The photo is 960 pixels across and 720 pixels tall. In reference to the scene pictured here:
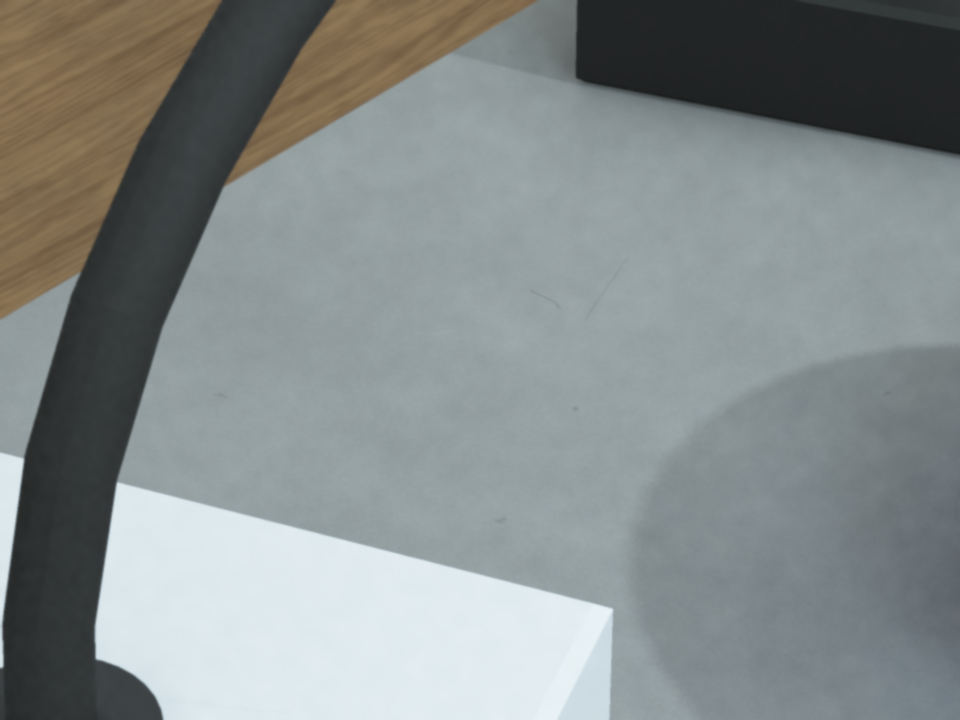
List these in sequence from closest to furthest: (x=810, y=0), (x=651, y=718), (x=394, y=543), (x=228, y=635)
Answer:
(x=228, y=635) → (x=651, y=718) → (x=394, y=543) → (x=810, y=0)

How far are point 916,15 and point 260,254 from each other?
0.165m

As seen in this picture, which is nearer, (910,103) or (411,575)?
(411,575)

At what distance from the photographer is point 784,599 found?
51.8 cm

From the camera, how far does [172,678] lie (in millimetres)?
326

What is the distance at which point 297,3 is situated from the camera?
0.302 m

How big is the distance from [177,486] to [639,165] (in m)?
0.157

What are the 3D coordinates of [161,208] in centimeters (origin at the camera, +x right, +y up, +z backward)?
(-3.5, 1.7, -29.1)

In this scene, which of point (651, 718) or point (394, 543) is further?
point (394, 543)

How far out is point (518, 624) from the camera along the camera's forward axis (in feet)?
1.094

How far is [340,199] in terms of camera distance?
2.069 feet

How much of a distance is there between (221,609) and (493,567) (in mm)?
193

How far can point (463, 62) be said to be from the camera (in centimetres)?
68.1

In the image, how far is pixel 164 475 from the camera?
549mm

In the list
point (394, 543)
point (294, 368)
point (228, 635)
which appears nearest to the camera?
point (228, 635)

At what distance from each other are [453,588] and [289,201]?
30.2 cm

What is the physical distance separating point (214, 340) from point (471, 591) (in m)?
0.257

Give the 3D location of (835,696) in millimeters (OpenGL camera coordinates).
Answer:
(67, -63, -496)

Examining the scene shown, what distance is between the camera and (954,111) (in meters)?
0.636

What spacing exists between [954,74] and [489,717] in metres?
0.347

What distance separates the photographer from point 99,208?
66.98 inches

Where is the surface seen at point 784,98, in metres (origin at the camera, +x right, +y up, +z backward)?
(0.075, 0.064, -0.651)
